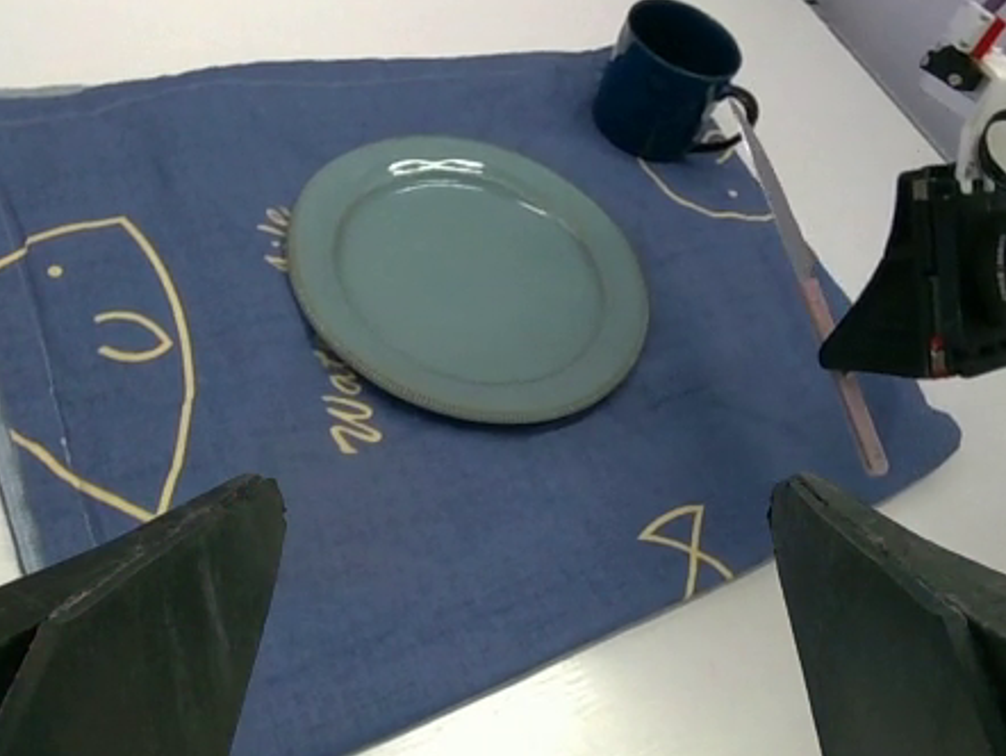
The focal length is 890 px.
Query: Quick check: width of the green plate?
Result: ~8 inches.
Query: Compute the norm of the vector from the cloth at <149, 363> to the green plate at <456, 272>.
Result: ~7 inches.
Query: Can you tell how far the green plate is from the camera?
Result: ~21 inches.
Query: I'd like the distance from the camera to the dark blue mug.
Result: ~26 inches.
